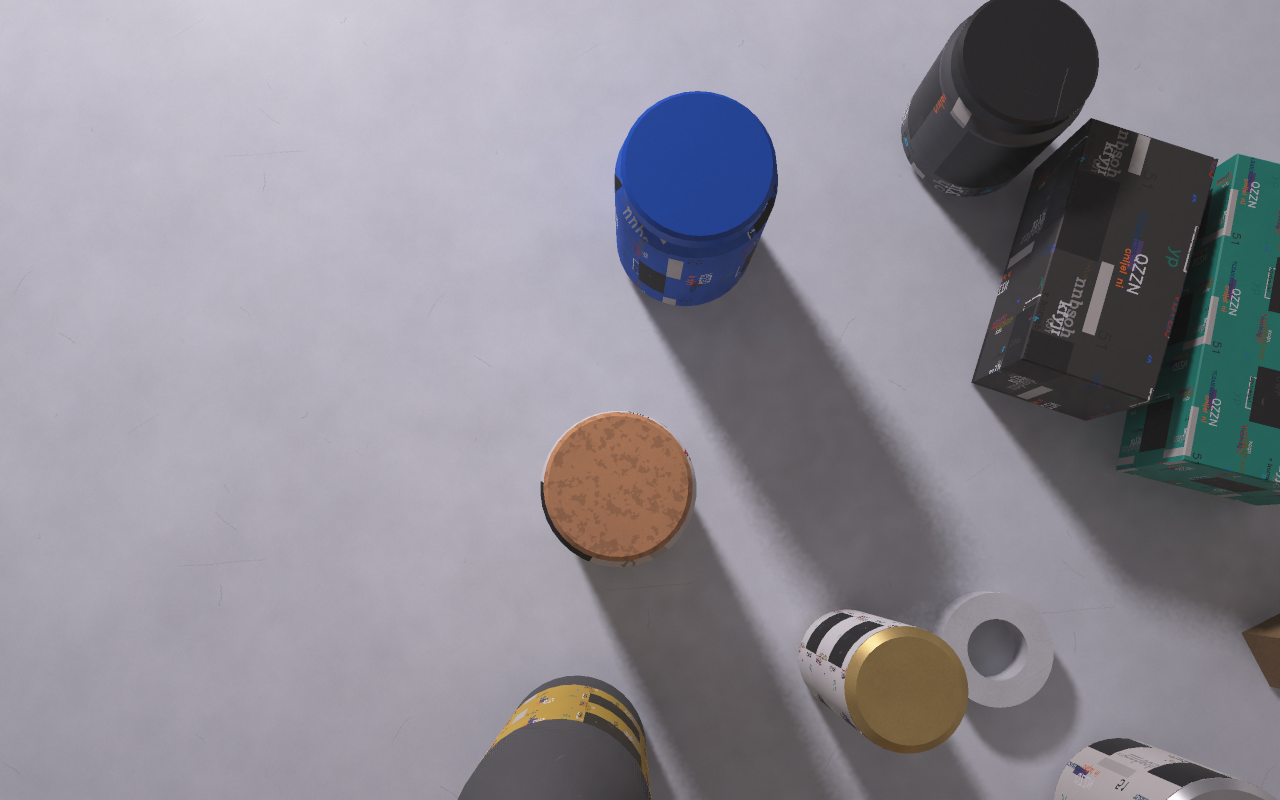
[request] Say the depth of the can located at (885, 679).
[reply] approximately 460mm
[request] Calculate the distance from the can located at (885, 679) to the spot at (601, 399).
[reply] approximately 229mm
[request] which is nearer, the spot at (927, 695) or the spot at (970, 154)
[reply] the spot at (927, 695)
